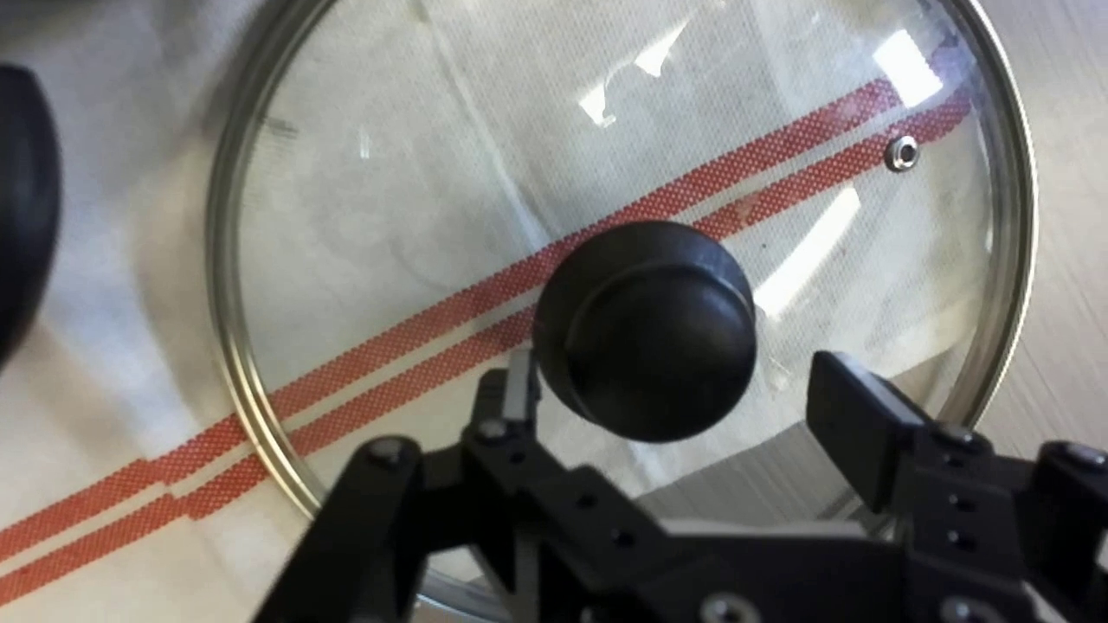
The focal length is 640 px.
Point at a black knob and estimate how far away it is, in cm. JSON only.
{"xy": [644, 314], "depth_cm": 15.2}
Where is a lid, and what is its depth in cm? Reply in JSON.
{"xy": [463, 131], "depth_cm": 18.7}
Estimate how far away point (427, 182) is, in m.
0.191
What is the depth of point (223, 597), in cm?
22.7
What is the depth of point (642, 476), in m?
0.222
